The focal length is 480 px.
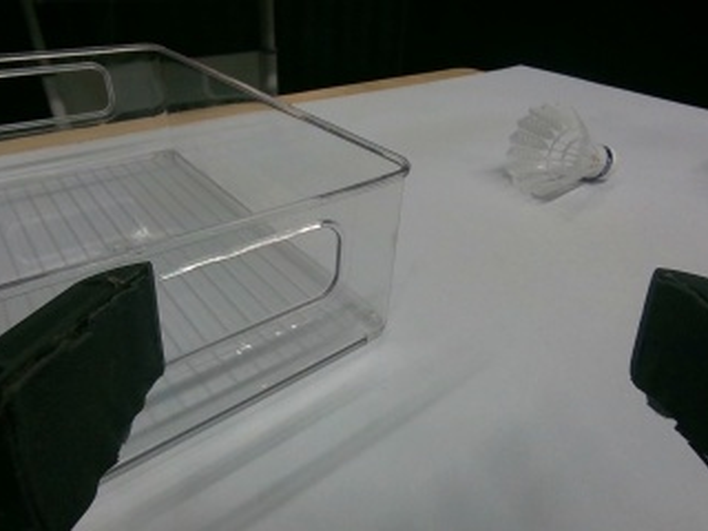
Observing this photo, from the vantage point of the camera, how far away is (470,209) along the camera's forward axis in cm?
31.5

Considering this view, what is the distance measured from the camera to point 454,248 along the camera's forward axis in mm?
275

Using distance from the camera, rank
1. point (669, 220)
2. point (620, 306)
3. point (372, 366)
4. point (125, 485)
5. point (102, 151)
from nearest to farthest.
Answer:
point (125, 485), point (372, 366), point (620, 306), point (669, 220), point (102, 151)

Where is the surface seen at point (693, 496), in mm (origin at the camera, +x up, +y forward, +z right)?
(-77, 158, 113)

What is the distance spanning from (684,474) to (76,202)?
13.13 inches

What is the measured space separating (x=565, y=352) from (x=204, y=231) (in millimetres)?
162

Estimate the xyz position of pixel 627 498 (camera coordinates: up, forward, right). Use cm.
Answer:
(-7.6, 15.6, 8.9)

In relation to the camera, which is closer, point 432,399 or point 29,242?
point 432,399

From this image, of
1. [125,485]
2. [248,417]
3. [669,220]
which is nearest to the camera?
[125,485]

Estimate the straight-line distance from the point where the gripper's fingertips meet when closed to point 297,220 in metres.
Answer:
0.05

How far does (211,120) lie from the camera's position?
0.965ft

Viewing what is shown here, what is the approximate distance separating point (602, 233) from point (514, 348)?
13.6cm

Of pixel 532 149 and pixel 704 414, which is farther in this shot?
pixel 532 149

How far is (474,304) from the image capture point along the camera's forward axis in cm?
23.5

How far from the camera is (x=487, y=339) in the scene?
215 mm

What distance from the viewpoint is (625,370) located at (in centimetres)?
20.4

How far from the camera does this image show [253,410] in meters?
0.18

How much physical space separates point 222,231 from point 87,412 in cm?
7.3

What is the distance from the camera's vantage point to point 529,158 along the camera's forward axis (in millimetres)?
351

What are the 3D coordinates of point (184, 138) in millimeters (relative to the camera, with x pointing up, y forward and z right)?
(90, 340, -120)

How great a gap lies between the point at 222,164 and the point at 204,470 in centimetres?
20.1

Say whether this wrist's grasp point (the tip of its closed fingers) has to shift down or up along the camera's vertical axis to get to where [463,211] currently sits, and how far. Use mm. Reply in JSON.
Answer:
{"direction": "up", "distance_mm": 43}

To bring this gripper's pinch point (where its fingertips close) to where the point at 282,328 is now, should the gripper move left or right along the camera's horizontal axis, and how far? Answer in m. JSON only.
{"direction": "left", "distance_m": 0.035}

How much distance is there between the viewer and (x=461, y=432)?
0.17 meters

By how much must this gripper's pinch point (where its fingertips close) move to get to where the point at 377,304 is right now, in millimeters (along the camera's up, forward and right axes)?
(-8, 84, 0)

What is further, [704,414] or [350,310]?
[350,310]

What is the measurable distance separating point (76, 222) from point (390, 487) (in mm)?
234
